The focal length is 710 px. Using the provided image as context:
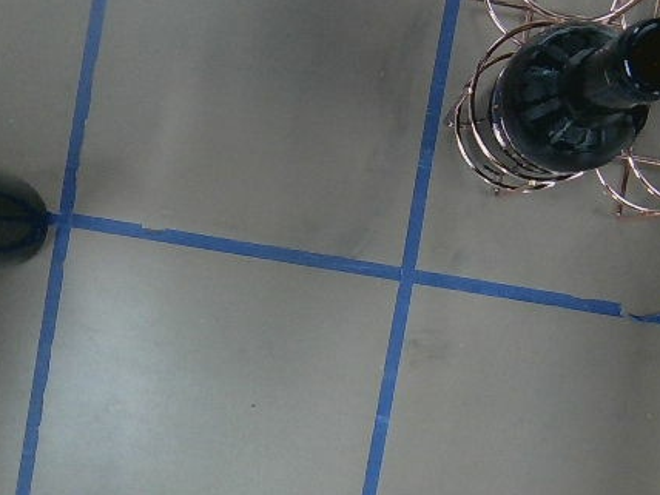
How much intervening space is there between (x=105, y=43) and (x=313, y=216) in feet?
0.620

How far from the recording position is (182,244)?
1.680ft

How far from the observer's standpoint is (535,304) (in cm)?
49.8

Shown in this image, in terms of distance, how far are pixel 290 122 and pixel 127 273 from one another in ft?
0.517

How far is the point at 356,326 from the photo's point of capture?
19.86 inches

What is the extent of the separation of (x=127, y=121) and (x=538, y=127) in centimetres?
30.2

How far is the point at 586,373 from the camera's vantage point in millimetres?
495

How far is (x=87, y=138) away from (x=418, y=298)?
10.22 inches

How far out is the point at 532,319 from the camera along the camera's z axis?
49.8cm

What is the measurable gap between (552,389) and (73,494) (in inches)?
13.86

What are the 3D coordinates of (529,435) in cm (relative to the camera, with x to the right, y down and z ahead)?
(14.3, 13.5, 49.7)

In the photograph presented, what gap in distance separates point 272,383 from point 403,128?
0.665 feet

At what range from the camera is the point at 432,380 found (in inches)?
19.73

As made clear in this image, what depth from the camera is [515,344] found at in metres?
0.498

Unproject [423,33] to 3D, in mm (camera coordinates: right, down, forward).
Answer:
(65, -150, 504)

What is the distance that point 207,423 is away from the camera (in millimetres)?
509

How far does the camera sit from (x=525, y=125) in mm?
342

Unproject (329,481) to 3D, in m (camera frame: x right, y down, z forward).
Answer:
(-0.001, 0.168, 0.504)
